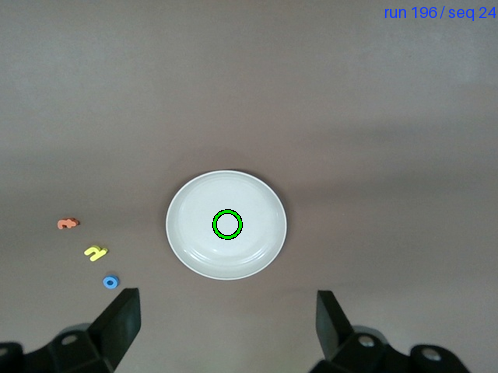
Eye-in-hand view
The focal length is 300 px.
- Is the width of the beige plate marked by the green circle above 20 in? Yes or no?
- No.
